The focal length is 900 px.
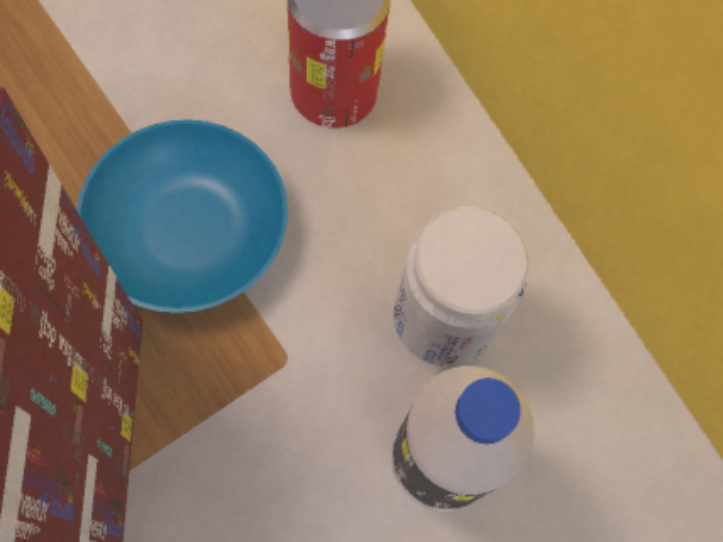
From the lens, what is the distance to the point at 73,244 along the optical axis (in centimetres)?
42.9

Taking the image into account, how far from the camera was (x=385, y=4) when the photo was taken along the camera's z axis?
1.855 ft

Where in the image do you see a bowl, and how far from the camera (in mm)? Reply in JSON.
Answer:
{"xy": [185, 214], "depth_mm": 634}

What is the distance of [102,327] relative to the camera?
1.616ft

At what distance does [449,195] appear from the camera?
65.6 cm

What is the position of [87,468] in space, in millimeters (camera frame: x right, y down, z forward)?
(-141, 101, 467)

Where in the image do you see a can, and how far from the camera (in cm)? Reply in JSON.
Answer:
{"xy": [336, 38], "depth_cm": 55.8}

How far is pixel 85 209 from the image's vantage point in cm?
60.4

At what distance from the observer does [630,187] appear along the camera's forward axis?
3.009 feet

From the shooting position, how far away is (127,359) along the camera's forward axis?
1.845ft

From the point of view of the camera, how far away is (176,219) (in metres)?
0.63

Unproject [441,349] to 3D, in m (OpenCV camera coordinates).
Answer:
(0.050, 0.050, 0.572)
